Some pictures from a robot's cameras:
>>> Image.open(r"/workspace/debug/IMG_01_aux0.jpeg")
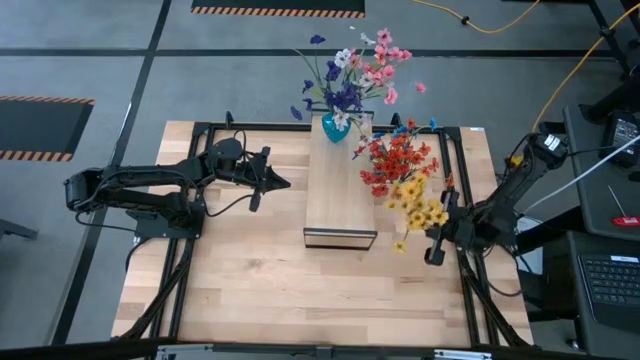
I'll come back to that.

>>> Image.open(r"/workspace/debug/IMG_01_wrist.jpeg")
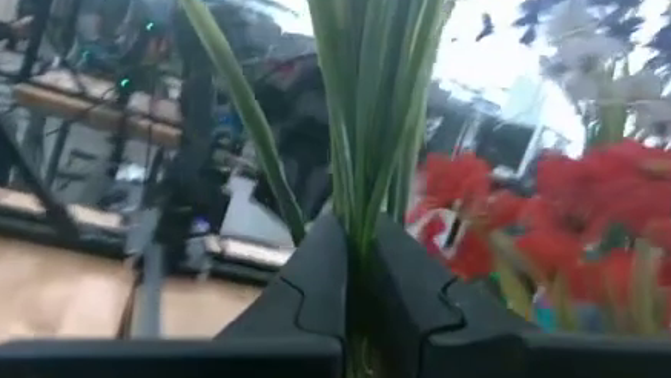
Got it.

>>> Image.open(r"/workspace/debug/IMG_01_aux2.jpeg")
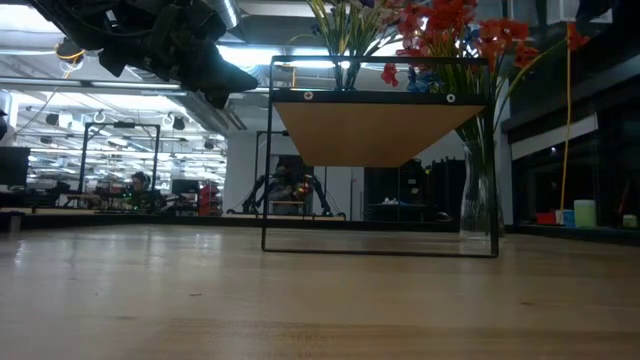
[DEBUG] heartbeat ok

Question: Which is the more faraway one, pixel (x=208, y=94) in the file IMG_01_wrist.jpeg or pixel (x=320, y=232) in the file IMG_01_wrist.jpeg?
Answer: Pixel (x=208, y=94) in the file IMG_01_wrist.jpeg is deeper.

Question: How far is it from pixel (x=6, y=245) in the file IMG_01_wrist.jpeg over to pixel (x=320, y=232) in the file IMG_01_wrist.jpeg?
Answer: Approximately 69.9 centimeters.

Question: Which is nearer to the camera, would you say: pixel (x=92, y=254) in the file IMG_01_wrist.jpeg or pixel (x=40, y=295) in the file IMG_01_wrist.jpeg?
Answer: Pixel (x=40, y=295) in the file IMG_01_wrist.jpeg is closer to the camera.

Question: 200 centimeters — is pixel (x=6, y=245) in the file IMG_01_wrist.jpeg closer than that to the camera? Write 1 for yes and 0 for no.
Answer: 1

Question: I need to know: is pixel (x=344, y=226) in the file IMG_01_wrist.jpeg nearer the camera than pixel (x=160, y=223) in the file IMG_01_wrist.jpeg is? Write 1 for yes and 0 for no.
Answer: 1

